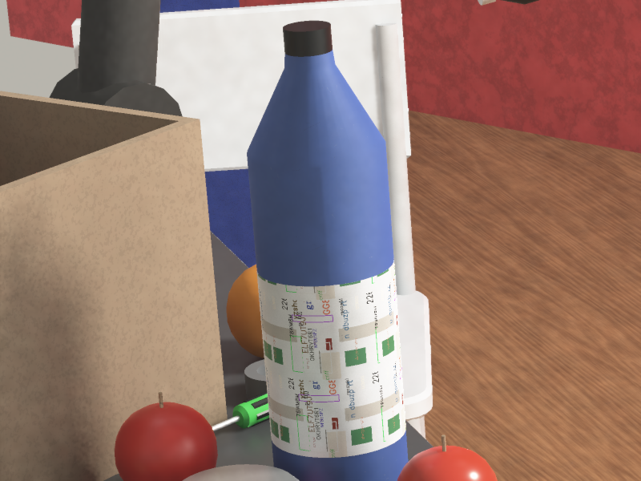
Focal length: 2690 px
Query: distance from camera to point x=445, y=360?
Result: 4.60 meters
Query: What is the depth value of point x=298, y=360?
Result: 1.70 meters
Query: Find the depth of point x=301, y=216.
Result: 1.66 meters
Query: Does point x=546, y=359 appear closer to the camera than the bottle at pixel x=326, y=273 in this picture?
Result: No
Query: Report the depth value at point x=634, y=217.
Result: 5.30 meters
